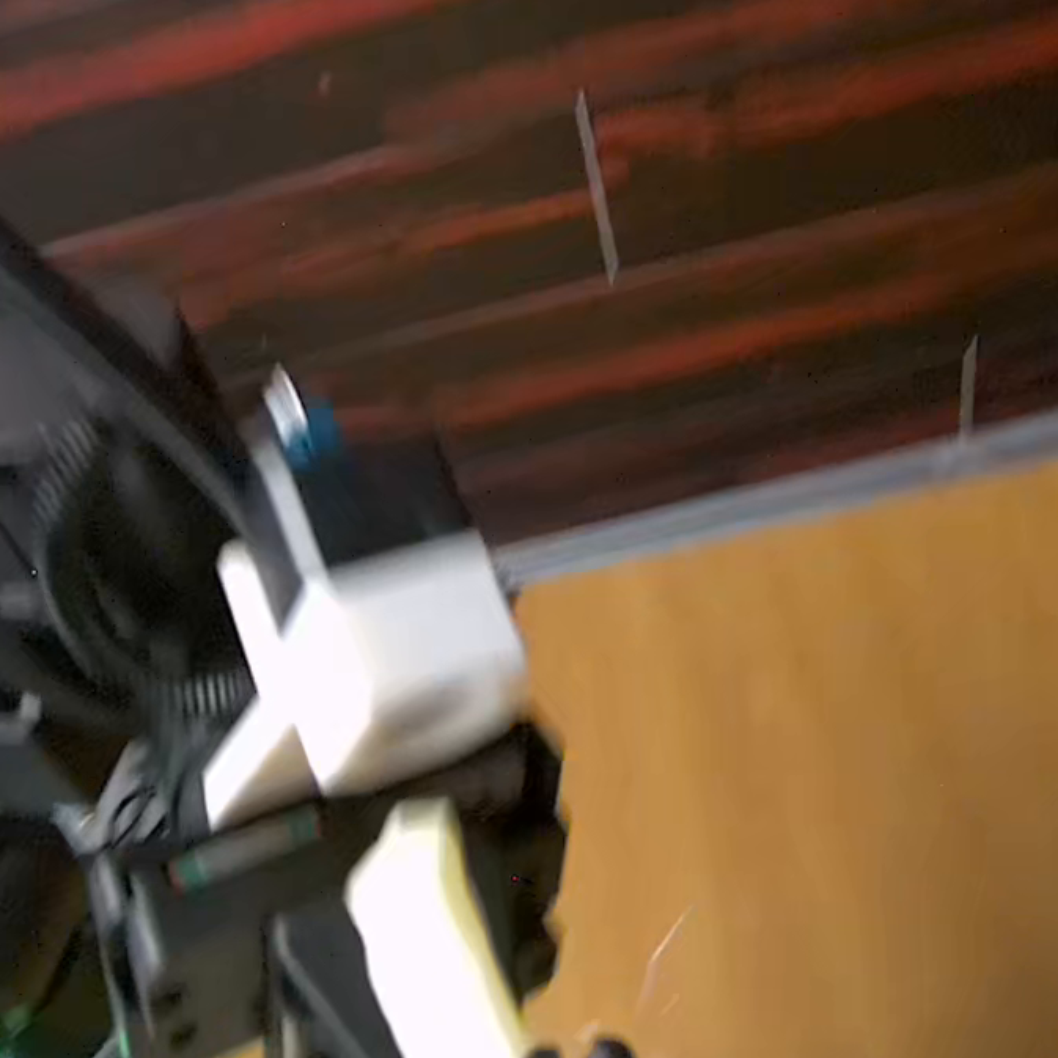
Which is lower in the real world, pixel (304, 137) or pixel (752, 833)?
Pixel (752, 833).
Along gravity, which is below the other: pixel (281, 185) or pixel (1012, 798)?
Pixel (1012, 798).
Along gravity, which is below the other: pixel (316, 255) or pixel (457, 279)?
Pixel (457, 279).
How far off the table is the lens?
501 millimeters.
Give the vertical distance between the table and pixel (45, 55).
354 millimeters.
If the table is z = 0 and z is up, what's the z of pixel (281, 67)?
319 millimeters.
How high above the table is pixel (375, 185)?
246 millimeters.
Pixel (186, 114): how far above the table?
308 millimeters.
